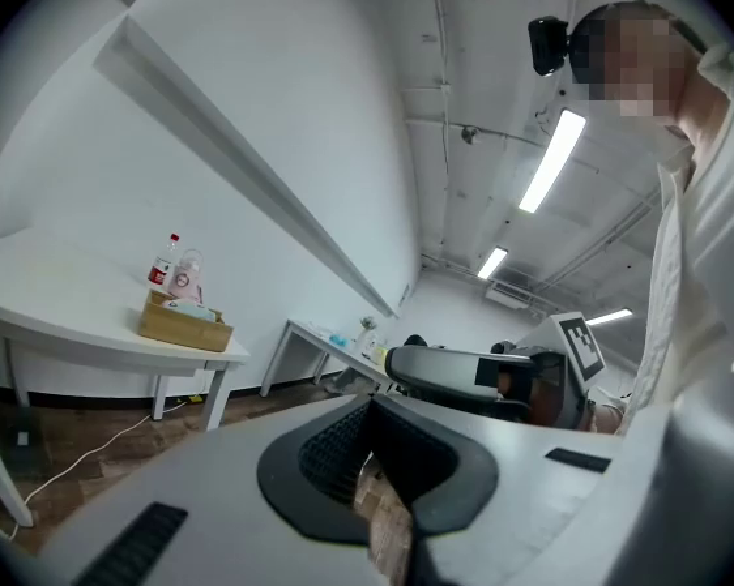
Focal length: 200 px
Pick the nearer of the point at x=487, y=371 and the point at x=310, y=221. Format: JSON Answer: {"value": "point at x=487, y=371"}
Does the camera see the point at x=462, y=243 from a shorter distance than the point at x=285, y=132? Format: JSON Answer: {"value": false}
Judge whether the point at x=489, y=285 lies more than 300 centimeters away from the camera. Format: JSON Answer: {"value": true}
